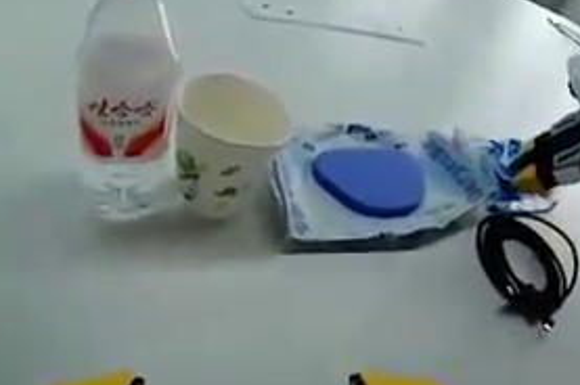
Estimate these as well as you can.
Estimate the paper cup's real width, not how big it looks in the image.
6.2 centimeters
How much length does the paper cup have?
9.3 centimeters
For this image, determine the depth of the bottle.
19.9 centimeters
